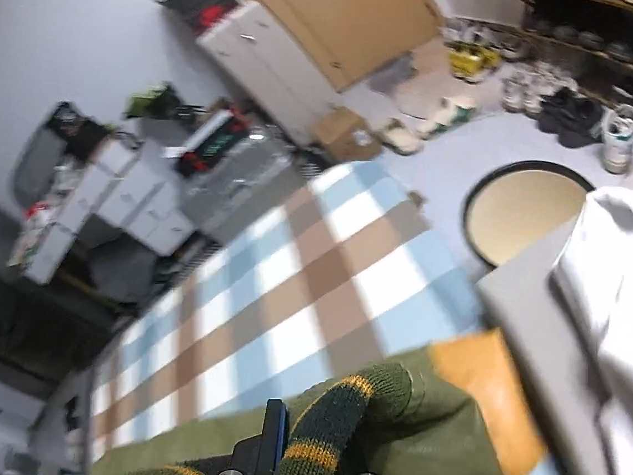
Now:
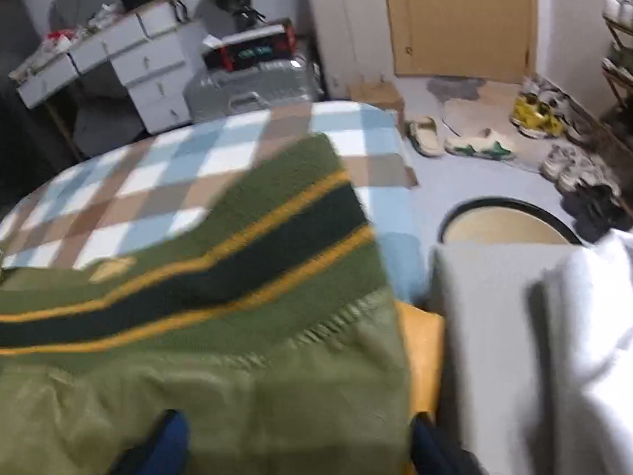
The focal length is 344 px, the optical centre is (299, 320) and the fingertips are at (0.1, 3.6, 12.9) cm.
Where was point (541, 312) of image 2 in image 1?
[561, 295]
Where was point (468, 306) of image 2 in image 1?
[516, 315]
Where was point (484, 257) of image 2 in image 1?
[513, 272]
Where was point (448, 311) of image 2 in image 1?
[504, 327]
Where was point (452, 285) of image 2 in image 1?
[498, 310]
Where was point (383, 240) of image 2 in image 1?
[435, 287]
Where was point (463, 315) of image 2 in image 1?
[515, 325]
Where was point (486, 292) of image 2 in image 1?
[523, 298]
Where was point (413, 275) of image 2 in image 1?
[470, 304]
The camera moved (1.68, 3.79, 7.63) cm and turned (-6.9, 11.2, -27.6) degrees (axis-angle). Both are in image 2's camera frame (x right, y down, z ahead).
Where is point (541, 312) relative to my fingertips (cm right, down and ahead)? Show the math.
Match in image 1: (561, 295)
Lens distortion: too large to triangulate
Estimated depth ≈ 13.4 cm
Right of the camera ≈ 11.4 cm
Down from the camera ≈ -0.4 cm
From the fingertips = (right, down, depth) - fingertips = (11.4, -0.4, 13.4) - (0.1, 3.6, 12.9) = (11.3, -4.0, 0.5) cm
If I closed now, would that point be between the fingertips? no
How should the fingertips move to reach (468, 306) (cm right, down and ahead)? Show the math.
Match in image 1: (516, 315)
Lens distortion: too large to triangulate
Estimated depth ≈ 14.4 cm
Right of the camera ≈ 7.7 cm
Down from the camera ≈ -0.7 cm
From the fingertips = (right, down, depth) - fingertips = (7.7, -0.7, 14.4) - (0.1, 3.6, 12.9) = (7.6, -4.3, 1.5) cm
If I closed now, would that point be between the fingertips? no
